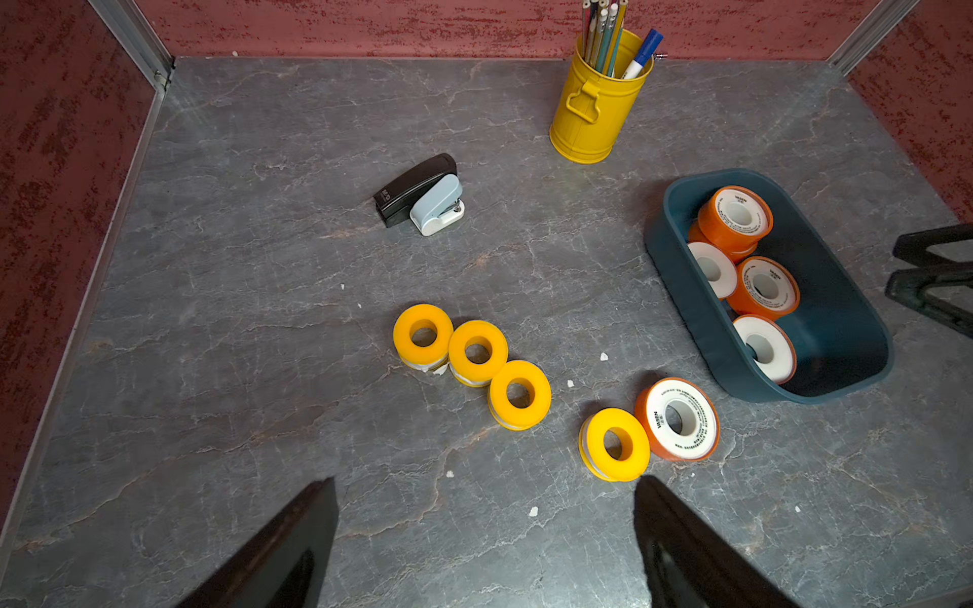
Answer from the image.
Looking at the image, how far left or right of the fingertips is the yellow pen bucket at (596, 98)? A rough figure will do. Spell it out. right one hundred thirty millimetres
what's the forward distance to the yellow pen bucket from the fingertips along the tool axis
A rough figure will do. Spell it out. three hundred eighty-two millimetres
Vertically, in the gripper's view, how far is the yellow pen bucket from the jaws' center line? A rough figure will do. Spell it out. up one hundred six millimetres
